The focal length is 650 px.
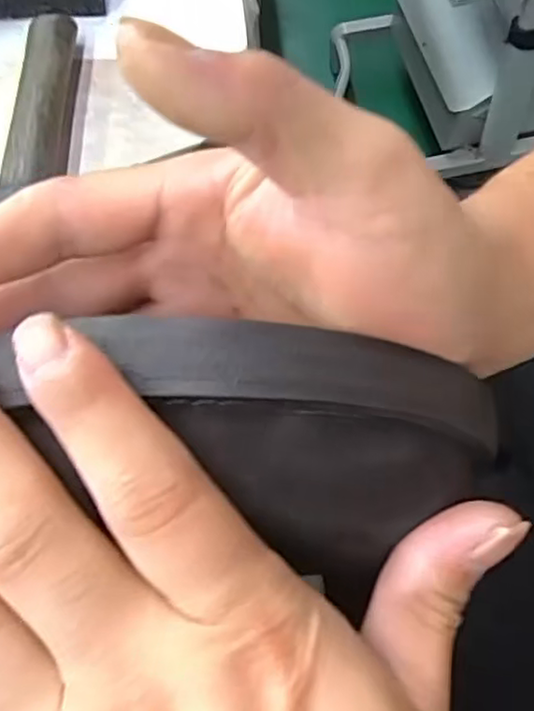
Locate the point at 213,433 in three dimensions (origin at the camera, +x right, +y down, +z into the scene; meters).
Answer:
(-0.012, 0.018, 0.166)

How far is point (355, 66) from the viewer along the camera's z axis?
1150 mm

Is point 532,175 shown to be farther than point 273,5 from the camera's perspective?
No

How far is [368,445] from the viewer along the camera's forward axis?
0.551 feet

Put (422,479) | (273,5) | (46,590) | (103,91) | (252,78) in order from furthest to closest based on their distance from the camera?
(273,5)
(103,91)
(422,479)
(46,590)
(252,78)

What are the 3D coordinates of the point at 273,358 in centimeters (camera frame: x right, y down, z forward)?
(0.2, 0.0, 16.2)

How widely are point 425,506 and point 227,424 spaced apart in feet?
0.181

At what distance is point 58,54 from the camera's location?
0.310 meters

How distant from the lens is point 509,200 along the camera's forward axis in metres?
0.192

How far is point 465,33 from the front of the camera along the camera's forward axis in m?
0.965

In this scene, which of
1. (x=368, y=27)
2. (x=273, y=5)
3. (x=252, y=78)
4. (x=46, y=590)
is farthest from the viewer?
(x=273, y=5)

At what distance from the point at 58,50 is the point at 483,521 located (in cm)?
28.8

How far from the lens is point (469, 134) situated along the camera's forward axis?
98.4 centimetres

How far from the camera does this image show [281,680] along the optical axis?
0.476 ft

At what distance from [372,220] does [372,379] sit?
0.042 m

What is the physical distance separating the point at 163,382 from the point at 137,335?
14mm

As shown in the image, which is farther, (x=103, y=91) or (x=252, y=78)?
(x=103, y=91)

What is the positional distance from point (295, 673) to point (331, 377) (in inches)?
2.43

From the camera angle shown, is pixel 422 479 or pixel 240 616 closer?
pixel 240 616

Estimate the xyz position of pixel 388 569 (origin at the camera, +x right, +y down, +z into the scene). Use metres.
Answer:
(0.031, 0.052, 0.172)

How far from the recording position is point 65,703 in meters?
0.151

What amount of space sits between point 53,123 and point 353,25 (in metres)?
1.016

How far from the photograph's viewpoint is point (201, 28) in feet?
1.371
